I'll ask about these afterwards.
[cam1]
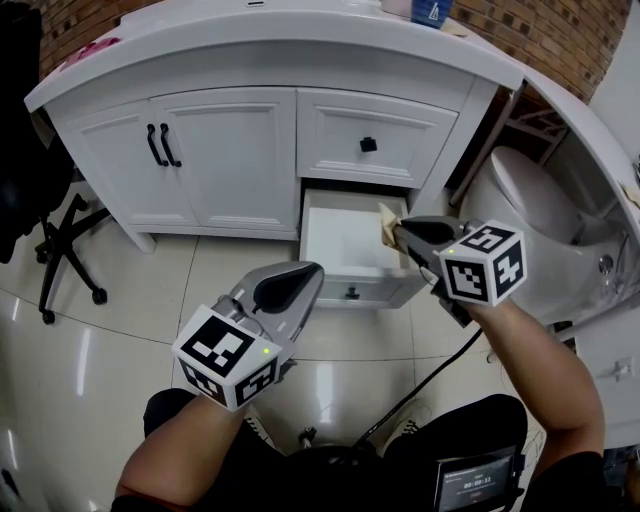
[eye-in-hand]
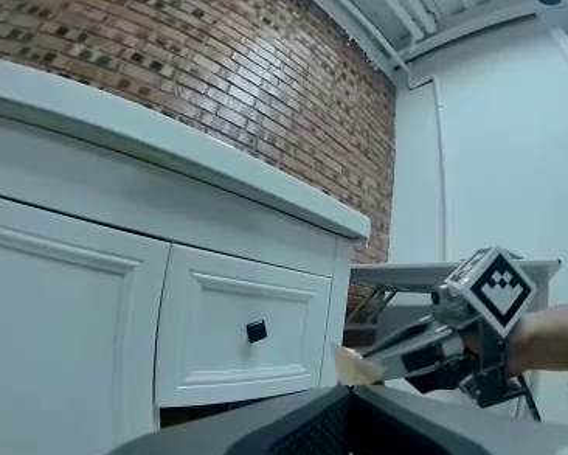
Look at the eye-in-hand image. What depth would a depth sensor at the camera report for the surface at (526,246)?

about 0.672 metres

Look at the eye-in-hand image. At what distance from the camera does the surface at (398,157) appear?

about 1.389 metres

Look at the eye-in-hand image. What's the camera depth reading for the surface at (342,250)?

about 0.465 metres

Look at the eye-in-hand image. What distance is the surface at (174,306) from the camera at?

about 0.301 metres

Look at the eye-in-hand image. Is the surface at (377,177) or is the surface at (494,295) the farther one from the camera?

the surface at (377,177)

